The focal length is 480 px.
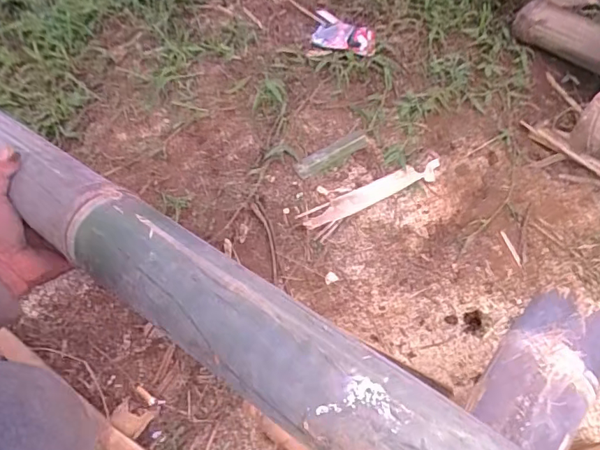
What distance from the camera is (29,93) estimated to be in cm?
96.2

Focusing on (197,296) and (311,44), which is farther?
(311,44)

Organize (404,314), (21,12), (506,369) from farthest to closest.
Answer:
1. (21,12)
2. (404,314)
3. (506,369)

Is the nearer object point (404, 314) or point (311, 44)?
point (404, 314)

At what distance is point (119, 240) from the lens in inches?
17.36

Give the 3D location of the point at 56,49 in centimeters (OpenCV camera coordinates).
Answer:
(-48.3, -34.9, 101.0)

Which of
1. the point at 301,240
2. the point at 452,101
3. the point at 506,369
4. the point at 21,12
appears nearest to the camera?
the point at 506,369

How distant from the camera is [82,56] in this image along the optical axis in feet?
3.384

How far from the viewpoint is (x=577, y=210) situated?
0.756 meters

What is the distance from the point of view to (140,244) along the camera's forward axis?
43.4cm

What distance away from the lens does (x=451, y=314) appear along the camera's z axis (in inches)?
26.23

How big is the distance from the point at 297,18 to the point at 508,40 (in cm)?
45.6

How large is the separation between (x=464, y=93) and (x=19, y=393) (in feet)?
2.799

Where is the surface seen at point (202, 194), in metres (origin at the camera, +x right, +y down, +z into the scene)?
(-0.157, -0.049, 0.803)

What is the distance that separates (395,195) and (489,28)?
0.526 meters

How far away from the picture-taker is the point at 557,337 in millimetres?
457

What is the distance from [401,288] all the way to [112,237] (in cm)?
41.0

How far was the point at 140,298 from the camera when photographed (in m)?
0.423

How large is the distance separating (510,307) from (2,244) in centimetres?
62.0

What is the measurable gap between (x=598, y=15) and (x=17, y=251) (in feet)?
3.853

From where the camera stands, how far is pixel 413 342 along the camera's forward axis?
2.128 ft

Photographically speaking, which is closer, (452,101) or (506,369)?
(506,369)

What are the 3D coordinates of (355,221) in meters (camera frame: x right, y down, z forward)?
(0.089, -0.005, 0.762)
